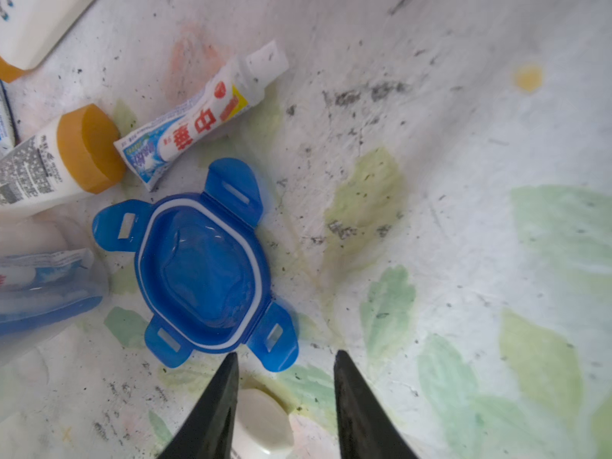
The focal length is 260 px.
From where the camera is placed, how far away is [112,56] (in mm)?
125

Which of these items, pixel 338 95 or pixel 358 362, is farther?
pixel 358 362

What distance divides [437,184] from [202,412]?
0.102 metres

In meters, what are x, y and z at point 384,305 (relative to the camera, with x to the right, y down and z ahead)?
(0.033, 0.031, 0.115)

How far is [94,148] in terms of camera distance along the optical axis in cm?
12.0

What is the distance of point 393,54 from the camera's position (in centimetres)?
9.3

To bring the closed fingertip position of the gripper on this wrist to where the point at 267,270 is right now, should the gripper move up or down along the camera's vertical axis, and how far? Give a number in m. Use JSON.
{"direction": "up", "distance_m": 0.029}

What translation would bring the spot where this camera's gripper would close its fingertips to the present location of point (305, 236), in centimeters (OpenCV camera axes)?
(0.6, -4.5, 2.2)

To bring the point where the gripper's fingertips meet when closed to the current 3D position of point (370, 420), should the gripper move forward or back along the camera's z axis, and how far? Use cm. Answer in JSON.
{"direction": "back", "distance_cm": 3.0}

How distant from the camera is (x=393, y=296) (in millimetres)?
113

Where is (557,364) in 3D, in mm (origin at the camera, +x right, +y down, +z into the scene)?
(92, 46, 102)

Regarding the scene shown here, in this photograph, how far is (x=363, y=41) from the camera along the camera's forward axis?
0.094 meters

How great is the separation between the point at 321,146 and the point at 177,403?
0.606ft

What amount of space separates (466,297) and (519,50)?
0.080 meters

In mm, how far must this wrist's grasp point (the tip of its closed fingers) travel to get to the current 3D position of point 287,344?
35

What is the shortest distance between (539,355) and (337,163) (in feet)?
0.333

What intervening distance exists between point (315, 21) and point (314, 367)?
0.476 ft

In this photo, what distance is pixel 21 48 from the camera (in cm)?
12.1

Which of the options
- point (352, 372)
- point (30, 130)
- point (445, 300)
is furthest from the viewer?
point (30, 130)

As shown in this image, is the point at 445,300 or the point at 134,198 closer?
the point at 445,300

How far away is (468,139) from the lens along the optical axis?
0.306 feet

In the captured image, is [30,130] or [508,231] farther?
[30,130]

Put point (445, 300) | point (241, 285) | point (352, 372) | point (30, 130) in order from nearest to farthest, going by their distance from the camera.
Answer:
point (352, 372) < point (445, 300) < point (241, 285) < point (30, 130)

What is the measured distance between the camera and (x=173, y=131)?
108mm

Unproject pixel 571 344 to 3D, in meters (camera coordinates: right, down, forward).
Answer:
(0.094, 0.038, 0.100)

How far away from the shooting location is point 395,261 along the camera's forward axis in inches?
4.31
